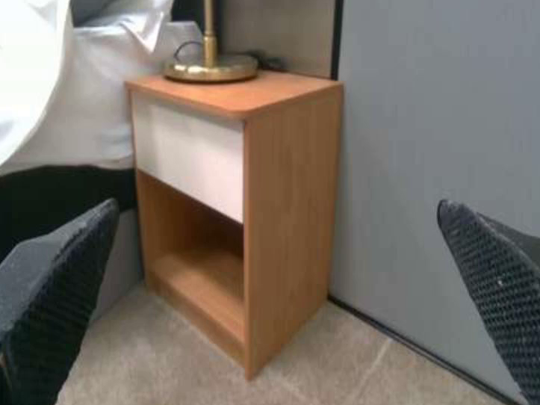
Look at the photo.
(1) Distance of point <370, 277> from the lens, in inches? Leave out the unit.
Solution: 34.9
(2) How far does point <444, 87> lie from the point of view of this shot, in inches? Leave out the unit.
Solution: 27.3
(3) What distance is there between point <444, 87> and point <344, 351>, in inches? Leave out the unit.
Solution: 18.7
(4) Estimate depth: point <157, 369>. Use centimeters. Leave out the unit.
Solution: 79.6
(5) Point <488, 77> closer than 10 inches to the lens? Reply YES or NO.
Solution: NO
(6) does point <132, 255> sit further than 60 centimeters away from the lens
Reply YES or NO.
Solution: YES
